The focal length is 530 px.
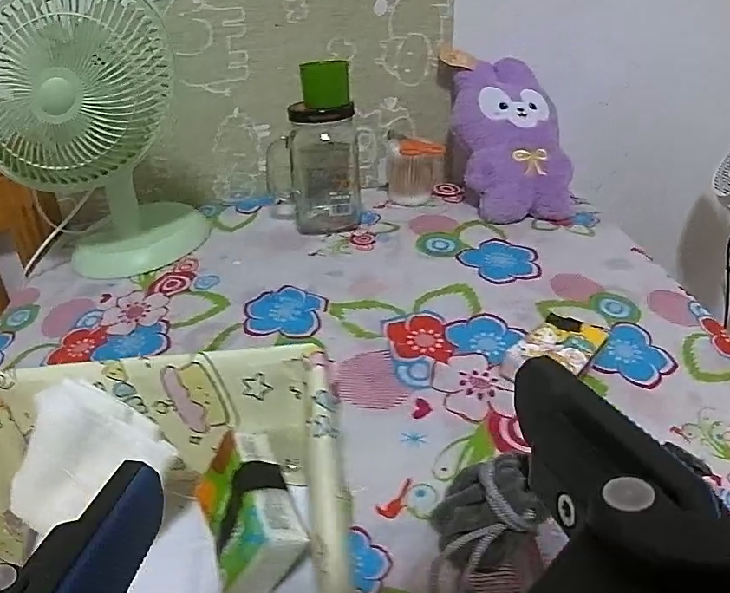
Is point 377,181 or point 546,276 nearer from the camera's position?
point 546,276

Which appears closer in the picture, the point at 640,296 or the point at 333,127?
the point at 640,296

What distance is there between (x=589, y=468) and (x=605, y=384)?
1.047 feet

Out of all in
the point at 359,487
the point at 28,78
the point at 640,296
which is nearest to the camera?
the point at 359,487

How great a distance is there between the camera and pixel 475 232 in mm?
583

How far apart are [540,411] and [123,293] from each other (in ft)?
1.626

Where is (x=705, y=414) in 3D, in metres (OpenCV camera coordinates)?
(0.245, 0.083, 0.322)

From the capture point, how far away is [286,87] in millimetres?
642

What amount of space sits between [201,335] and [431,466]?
0.231m

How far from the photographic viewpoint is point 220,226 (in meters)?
0.629

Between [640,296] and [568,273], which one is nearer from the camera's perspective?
[640,296]

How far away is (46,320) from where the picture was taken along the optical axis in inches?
18.48

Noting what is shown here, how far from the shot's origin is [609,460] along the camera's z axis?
0.245 feet

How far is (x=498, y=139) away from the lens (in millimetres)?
590

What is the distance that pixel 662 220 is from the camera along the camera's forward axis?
2.658 feet

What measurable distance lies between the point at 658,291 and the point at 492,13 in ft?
1.361

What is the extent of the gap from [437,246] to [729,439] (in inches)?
13.61

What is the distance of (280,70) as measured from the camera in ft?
2.063

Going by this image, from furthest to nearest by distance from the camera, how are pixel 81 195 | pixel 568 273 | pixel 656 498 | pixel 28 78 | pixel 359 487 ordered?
pixel 81 195 > pixel 568 273 > pixel 28 78 > pixel 359 487 > pixel 656 498

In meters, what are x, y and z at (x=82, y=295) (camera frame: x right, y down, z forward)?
(-0.297, -0.004, 0.507)

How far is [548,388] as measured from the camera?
0.093 meters

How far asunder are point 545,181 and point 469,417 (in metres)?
0.355

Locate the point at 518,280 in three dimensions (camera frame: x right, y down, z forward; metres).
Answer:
(0.145, -0.016, 0.492)
